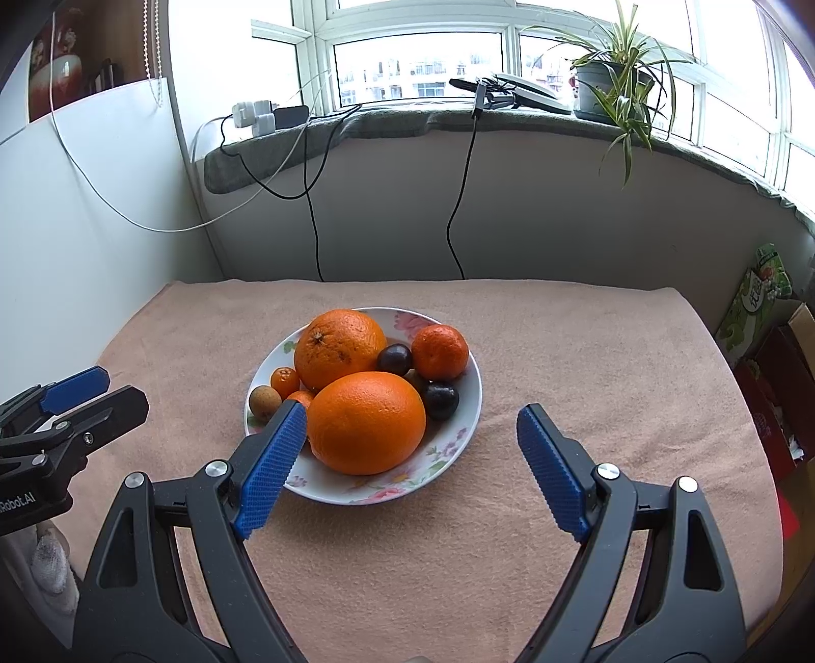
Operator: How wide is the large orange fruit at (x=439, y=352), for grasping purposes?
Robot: 39 millimetres
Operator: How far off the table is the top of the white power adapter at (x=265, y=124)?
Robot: 223 millimetres
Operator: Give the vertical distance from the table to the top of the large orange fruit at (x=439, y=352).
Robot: 59 millimetres
